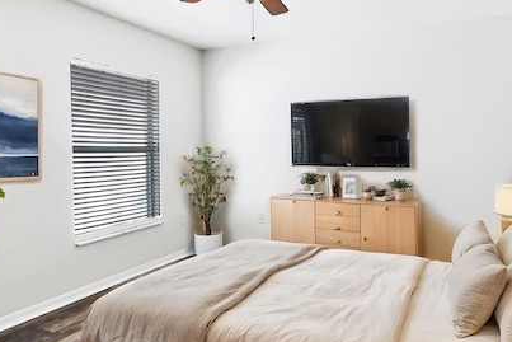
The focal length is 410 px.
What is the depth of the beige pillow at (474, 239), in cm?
245.3
